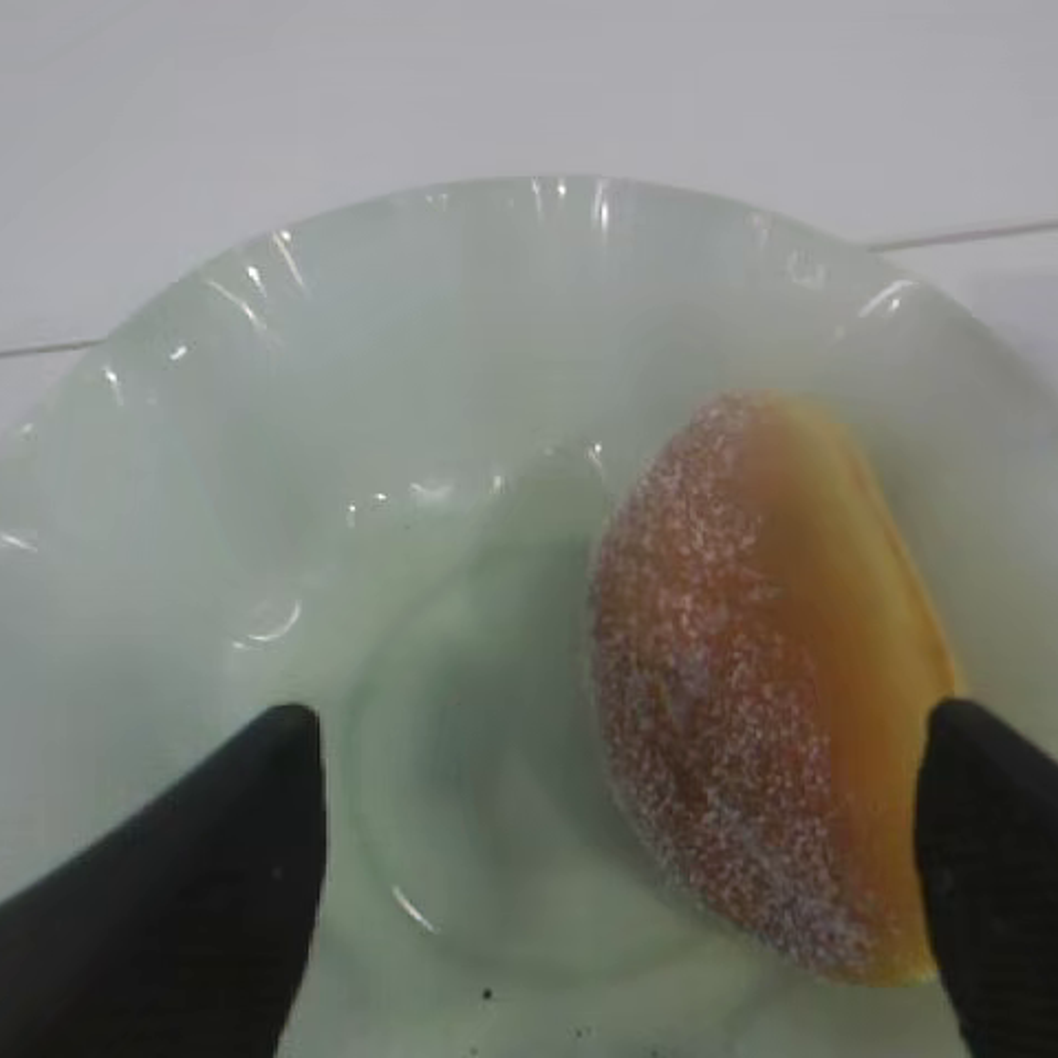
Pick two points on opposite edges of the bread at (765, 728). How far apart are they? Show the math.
Real span ≈ 9.6 cm
Edges: (747, 930), (796, 401)
Span in the image = sqrt((796 - 747)^2 + (930 - 401)^2) = 531 px
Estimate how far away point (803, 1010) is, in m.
0.20
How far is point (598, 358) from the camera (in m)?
0.24
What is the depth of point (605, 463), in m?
0.24
